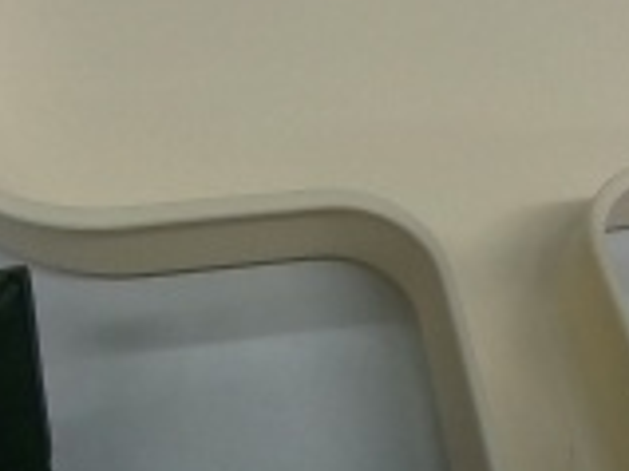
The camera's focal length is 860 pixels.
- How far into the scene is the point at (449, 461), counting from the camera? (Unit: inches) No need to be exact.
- 5 inches
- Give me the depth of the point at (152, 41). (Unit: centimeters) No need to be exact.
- 17 centimeters
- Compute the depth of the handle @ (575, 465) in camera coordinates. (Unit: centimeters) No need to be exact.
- 12 centimeters
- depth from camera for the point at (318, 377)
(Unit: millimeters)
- 131 millimeters
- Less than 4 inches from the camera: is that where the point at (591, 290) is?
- Nope
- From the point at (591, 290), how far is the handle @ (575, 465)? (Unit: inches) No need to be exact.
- 1 inch
